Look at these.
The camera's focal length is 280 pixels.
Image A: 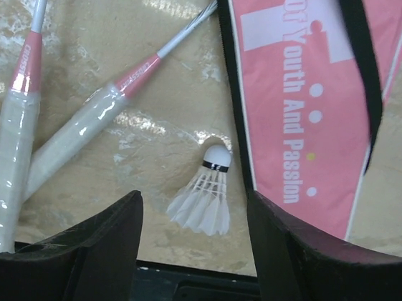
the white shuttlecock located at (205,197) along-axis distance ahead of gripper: 0.062 m
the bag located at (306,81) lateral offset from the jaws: right 0.100 m
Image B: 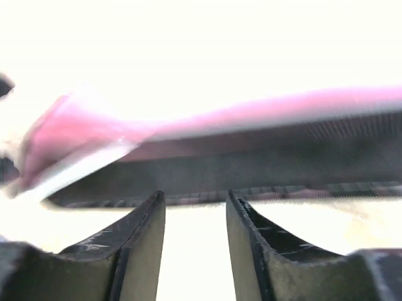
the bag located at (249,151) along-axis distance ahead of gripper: 0.072 m
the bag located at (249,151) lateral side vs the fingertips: right
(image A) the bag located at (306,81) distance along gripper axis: 0.138 m
